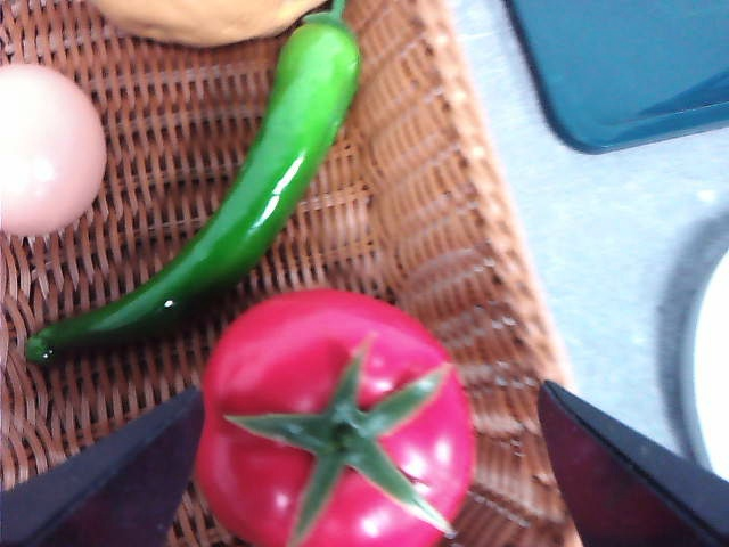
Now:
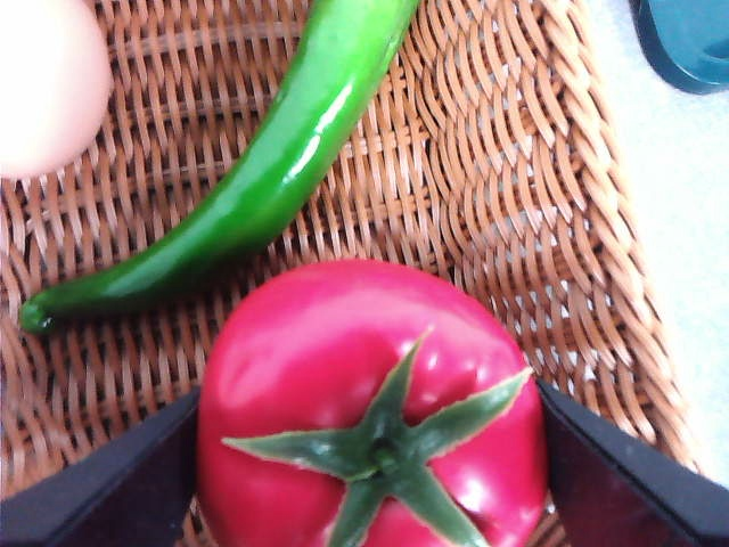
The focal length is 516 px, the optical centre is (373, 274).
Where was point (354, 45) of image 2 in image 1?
[305, 126]
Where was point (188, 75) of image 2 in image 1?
[169, 149]
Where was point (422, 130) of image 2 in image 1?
[364, 189]
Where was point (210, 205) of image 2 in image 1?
[188, 253]
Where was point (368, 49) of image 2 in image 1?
[316, 129]
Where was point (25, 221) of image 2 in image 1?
[30, 271]
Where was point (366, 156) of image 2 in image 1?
[319, 211]
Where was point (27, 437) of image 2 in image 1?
[31, 454]
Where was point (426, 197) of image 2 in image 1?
[370, 243]
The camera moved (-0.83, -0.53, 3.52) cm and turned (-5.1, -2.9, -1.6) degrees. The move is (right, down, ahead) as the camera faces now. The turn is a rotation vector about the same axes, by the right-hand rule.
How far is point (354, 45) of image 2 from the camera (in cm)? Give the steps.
Match in image 1: (305, 126)
Lens distortion: small
With the camera's turn undone = (305, 126) rotated by (5.1, 2.9, 1.6) degrees = (335, 74)
Parallax in y = 74 - 45 = 29 px
Pixels from centre = 74 - 274 = -200 px
Depth = (focal length * move down - pixels from centre * move ahead) / parallax = (516 * (-0.53) - (-200) * 3.52) / 29 = (-273.48 - (-704)) / 29 = 430.52 / 29 = 14.8 cm
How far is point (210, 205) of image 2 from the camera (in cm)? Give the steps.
Match in image 1: (188, 253)
Lens distortion: small
With the camera's turn undone = (188, 253) rotated by (5.1, 2.9, 1.6) degrees = (217, 203)
Parallax in x = 217 - 210 = 7 px, too small to triangulate
Depth ≈ 14.5 cm
